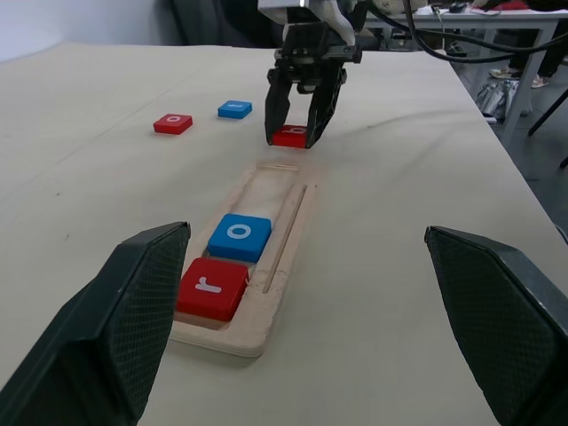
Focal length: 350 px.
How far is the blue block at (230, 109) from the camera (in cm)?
41.4
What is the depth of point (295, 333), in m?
0.170
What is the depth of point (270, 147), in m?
0.339
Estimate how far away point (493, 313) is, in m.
0.074
